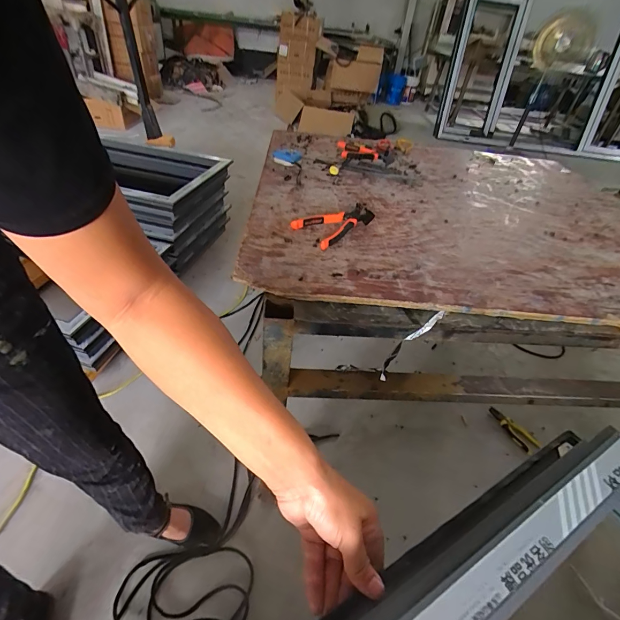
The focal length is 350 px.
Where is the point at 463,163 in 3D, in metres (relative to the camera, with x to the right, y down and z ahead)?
(0.501, -0.478, 1.155)

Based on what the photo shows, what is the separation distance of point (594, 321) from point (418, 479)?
0.738 m

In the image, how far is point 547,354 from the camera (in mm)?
1572

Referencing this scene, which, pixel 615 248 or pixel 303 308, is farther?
pixel 615 248

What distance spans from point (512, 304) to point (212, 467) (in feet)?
3.049

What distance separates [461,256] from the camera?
2.288 ft

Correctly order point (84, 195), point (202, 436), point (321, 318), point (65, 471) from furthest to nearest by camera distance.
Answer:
point (202, 436)
point (65, 471)
point (321, 318)
point (84, 195)

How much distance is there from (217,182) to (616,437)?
1.673m

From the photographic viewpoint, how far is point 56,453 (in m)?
0.567

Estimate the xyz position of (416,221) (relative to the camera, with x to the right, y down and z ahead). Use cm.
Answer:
(24.0, -19.8, 79.6)

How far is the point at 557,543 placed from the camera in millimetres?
288

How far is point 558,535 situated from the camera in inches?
11.49

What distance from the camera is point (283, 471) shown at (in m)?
0.312

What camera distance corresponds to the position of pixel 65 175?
211 mm

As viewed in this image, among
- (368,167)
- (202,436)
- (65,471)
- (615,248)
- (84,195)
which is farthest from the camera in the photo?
(202,436)

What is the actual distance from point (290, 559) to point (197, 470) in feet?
1.198

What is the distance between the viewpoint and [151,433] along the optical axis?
3.844 feet

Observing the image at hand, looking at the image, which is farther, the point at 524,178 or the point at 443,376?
the point at 524,178

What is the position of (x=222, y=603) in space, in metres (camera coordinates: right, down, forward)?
(-0.204, 0.687, 0.830)

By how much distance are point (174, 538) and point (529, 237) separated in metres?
1.113

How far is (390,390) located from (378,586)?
0.385 metres

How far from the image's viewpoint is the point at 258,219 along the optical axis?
28.36 inches

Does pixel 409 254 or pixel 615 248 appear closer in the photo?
pixel 409 254
